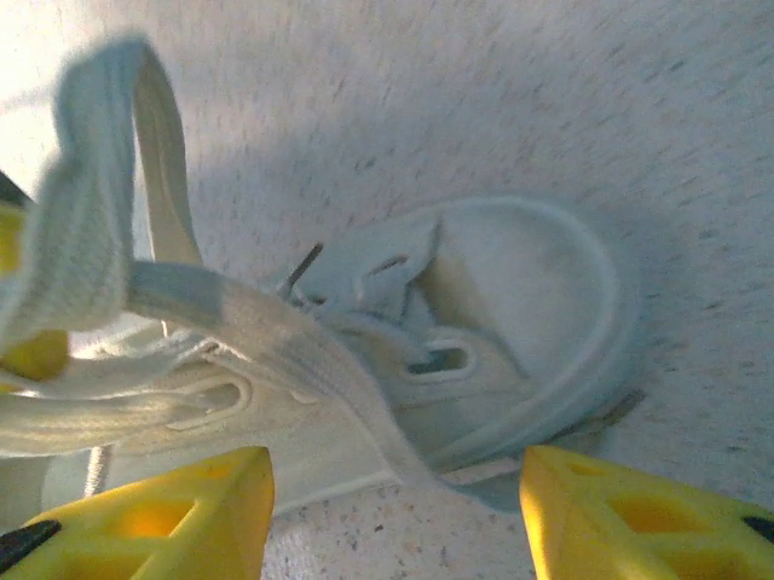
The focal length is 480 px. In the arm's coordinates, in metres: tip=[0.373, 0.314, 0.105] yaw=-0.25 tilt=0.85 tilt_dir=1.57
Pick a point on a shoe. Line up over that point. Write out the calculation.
Shoe: at (431, 344)
Going straight down, the gripper lands at: (441, 471)
Offset right in the image: about 0.001 m
Offset up in the image: about 0.034 m
Image right, in the arm's axes = (cos(yaw), sin(yaw)) = (cos(-0.25), sin(-0.25)) = (0.969, -0.247)
Image up, in the arm's axes = (-sin(yaw), cos(yaw)) = (0.247, 0.969)
Move = offset right * image right + offset up * image up = 0.001 * (0.969, -0.247) + 0.034 * (0.247, 0.969) = (0.009, 0.033) m
Target = tip + move = (0.373, 0.314) + (0.009, 0.033) = (0.382, 0.347) m
Length of the move = sqrt(0.009^2 + 0.033^2) = 0.034 m
Lined up already (within 0.02 m)? 0.034 >= 0.02, so no
